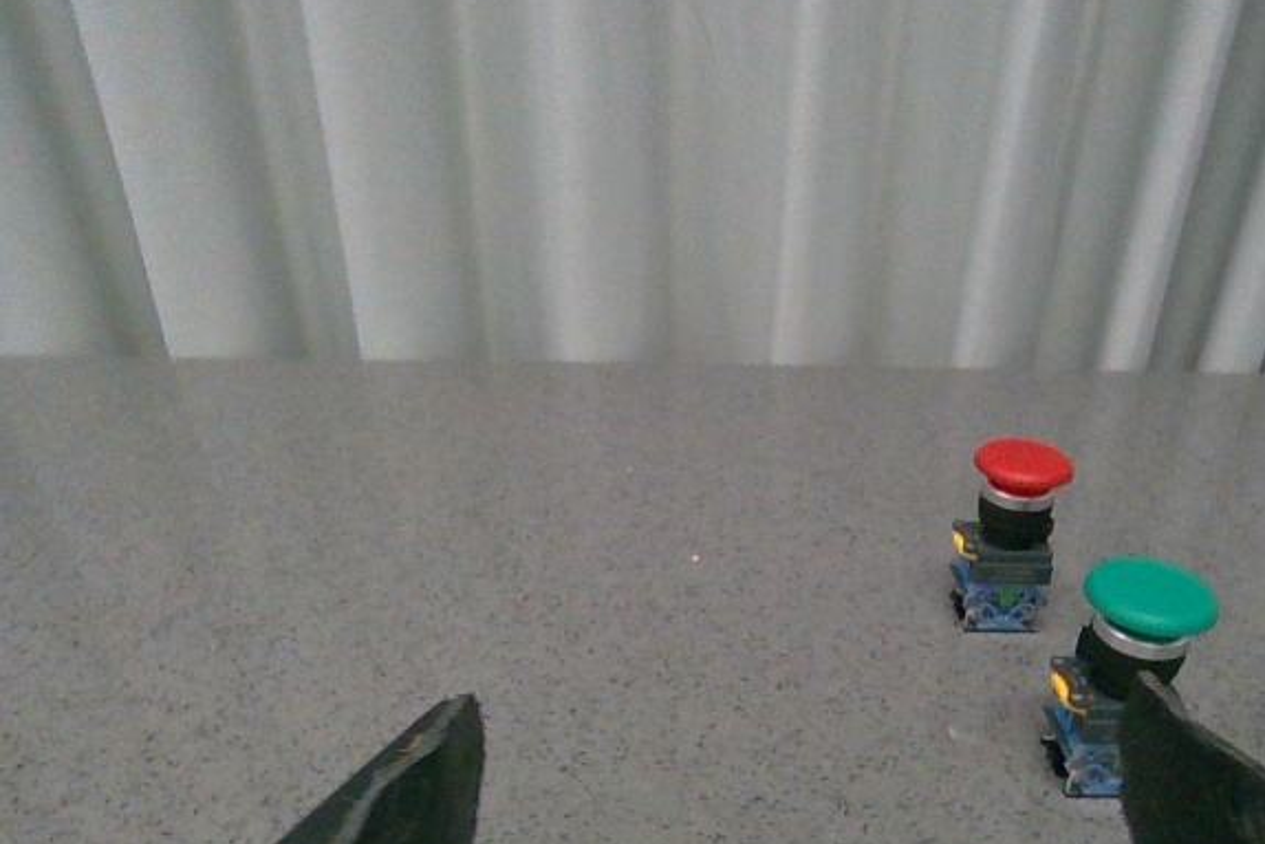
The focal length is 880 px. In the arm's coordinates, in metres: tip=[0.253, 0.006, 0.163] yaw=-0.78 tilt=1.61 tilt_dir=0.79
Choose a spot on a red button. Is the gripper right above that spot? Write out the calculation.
Red button: at (1012, 532)
Spot straight below the gripper: below the image
Gap right in the image ~ 0.119 m
Gap up in the image ~ 0.231 m
Image right, in the arm's axes = (cos(yaw), sin(yaw)) = (cos(-0.78), sin(-0.78)) = (0.711, -0.703)
Image up, in the arm's axes = (-sin(yaw), cos(yaw)) = (0.703, 0.711)
Move = gap right * image right + gap up * image up = 0.119 * (0.711, -0.703) + 0.231 * (0.703, 0.711) = (0.247, 0.081) m
Target = tip + move = (0.253, 0.006) + (0.247, 0.081) = (0.500, 0.087) m
Distance to move = sqrt(0.247**2 + 0.081**2) = 0.260 m
Lined up (within 0.02 m)? 0.260 >= 0.02, so no
